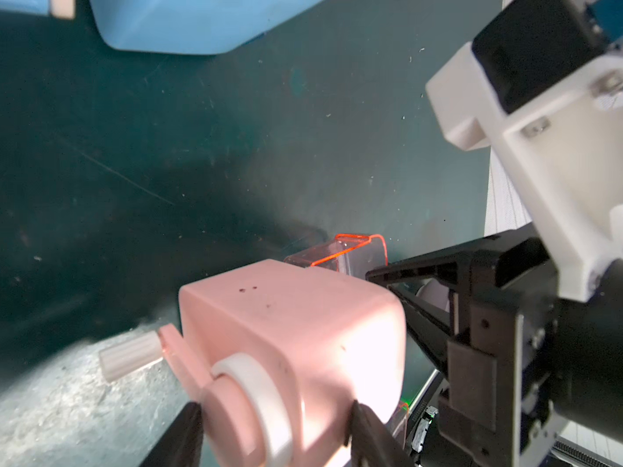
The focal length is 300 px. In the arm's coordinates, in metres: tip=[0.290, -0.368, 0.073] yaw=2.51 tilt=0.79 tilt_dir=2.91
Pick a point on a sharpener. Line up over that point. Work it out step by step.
Sharpener: pixel (293, 345)
Where the gripper would land: (276, 423)
Offset right in the picture ≈ -0.001 m
Offset up in the picture ≈ 0.029 m
Picture right, in the arm's axes = (cos(yaw), sin(yaw)) = (cos(2.51), sin(2.51)) = (-0.807, 0.590)
Picture up, in the arm's axes = (-sin(yaw), cos(yaw)) = (-0.590, -0.807)
Move = offset right × picture right + offset up × picture up = -0.001 × (-0.807, 0.590) + 0.029 × (-0.590, -0.807) = (-0.016, -0.024) m
Target = tip + move = (0.290, -0.368) + (-0.016, -0.024) = (0.274, -0.392) m
Length of the move = √((-0.016)² + (-0.024)²) = 0.029 m
Lined up to begin with (within 0.02 m)? 0.029 ≥ 0.02, so no
